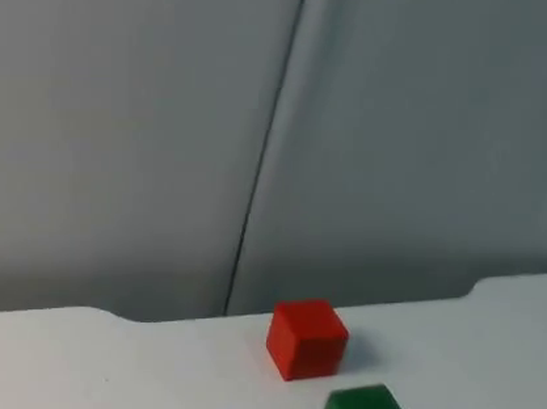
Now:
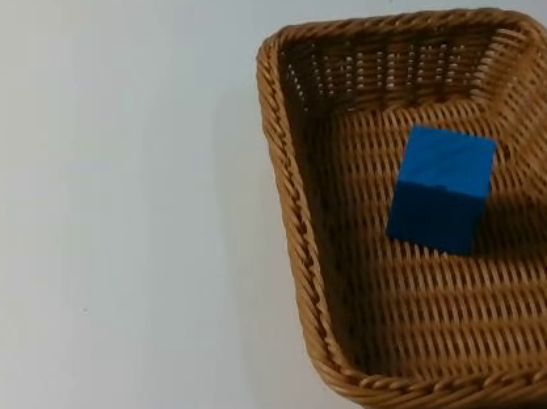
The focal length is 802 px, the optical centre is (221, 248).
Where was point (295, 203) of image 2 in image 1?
out of view
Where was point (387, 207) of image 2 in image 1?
out of view
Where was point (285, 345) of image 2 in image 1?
out of view
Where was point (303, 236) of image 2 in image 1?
out of view
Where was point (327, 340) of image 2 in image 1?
out of view
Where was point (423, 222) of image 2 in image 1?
out of view
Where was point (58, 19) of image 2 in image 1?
out of view
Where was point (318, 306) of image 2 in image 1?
out of view
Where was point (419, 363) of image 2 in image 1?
out of view
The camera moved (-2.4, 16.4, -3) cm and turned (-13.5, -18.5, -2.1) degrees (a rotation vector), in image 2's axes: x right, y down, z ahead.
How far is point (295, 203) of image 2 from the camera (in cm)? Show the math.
Match in image 1: out of view, so can't triangulate
Depth: about 45.6 cm
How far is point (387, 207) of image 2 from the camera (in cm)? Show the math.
Match in image 1: out of view, so can't triangulate
Depth: about 52.7 cm
